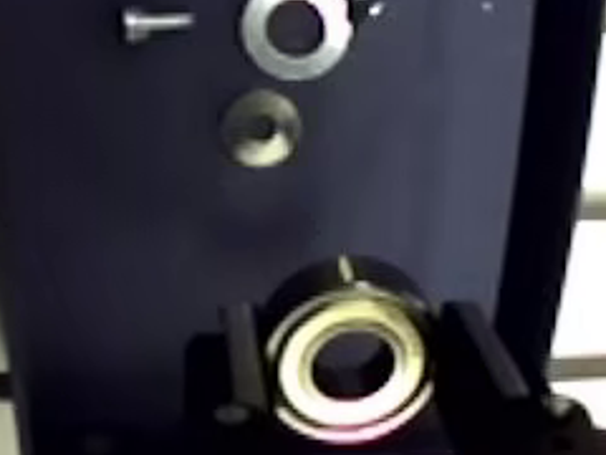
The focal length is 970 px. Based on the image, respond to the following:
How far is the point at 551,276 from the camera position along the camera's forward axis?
0.22 meters

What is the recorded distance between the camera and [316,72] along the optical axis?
8.18 inches

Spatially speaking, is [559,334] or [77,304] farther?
[559,334]

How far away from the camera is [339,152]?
221 millimetres

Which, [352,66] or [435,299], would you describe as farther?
[435,299]

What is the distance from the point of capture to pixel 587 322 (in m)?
0.26

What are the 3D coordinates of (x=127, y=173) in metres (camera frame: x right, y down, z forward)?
(-0.039, -0.012, 0.215)

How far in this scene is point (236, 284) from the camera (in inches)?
9.11

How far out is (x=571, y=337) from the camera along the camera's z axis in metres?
0.26

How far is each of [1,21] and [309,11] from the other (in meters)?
0.07

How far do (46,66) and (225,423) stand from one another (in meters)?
0.10

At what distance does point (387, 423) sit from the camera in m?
0.18

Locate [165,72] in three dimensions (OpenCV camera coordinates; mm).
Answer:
(-29, -34, 207)

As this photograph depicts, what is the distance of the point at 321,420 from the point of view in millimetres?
180

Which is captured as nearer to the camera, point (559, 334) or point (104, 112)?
point (104, 112)

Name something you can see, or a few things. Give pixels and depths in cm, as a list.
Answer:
- small disc (256,130): 21.4 cm
- washer (256,24): 20.1 cm
- bearing (296,370): 17.5 cm
- dark tray (54,142): 21.0 cm

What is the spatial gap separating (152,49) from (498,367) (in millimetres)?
101

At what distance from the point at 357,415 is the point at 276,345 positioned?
2.2 centimetres
